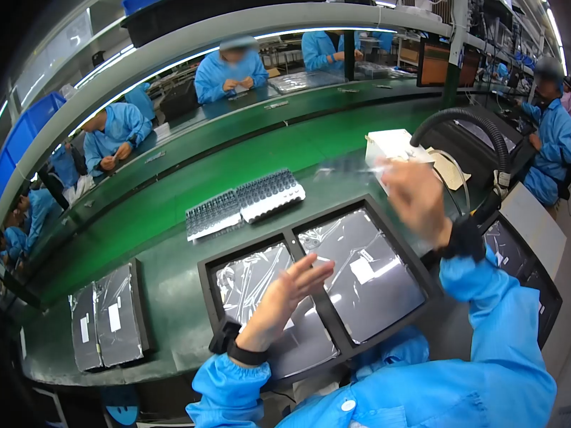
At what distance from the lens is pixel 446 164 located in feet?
1.924

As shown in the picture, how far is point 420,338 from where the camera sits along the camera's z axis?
16.58 inches

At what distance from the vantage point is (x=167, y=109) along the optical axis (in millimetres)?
1251

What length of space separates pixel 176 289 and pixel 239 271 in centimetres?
18.6

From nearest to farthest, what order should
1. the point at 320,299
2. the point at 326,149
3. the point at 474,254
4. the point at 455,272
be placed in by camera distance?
the point at 474,254, the point at 455,272, the point at 320,299, the point at 326,149

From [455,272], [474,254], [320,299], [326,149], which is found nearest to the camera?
[474,254]

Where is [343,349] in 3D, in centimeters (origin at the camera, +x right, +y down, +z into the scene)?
(9.2, 22.9, 31.0)

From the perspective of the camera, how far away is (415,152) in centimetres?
46.6

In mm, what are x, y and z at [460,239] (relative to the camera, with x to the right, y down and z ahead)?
(232, 34, 224)

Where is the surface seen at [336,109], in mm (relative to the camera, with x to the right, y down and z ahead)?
(210, -450, 850)

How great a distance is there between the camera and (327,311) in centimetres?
36.1

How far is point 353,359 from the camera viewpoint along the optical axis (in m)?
0.458

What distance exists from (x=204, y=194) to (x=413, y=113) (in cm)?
91.4

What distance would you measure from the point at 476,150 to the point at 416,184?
20.62 inches

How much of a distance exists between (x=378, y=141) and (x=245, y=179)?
411 millimetres

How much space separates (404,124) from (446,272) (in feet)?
2.540

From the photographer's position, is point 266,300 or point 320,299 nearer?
point 266,300

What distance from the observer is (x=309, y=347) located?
333 millimetres

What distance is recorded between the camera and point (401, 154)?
0.464 meters

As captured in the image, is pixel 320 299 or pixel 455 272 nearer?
pixel 455 272

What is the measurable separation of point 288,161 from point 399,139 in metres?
0.345

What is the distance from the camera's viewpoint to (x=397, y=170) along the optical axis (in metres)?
0.235
